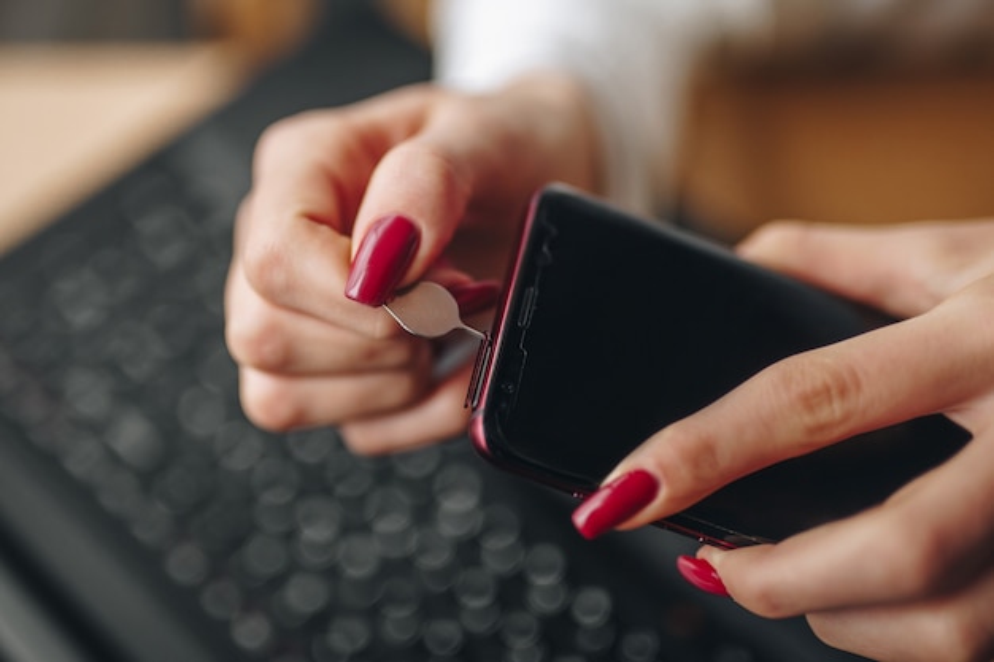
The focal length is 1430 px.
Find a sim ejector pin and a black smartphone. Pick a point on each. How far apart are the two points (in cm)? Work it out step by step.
Sim ejector pin: at (427, 311), depth ≈ 35.9 cm
Black smartphone: at (664, 362), depth ≈ 36.2 cm
Difference in the image plane ≈ 6.1 cm
Depth difference = 36.2 - 35.9 = 0.3 cm
Straight-line distance = sqrt(difference in the image plane^2 + depth difference^2) = sqrt(6.1^2 + 0.3^2) = 6.1 cm
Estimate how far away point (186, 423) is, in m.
0.485
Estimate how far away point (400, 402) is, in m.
0.430
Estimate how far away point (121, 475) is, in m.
0.469
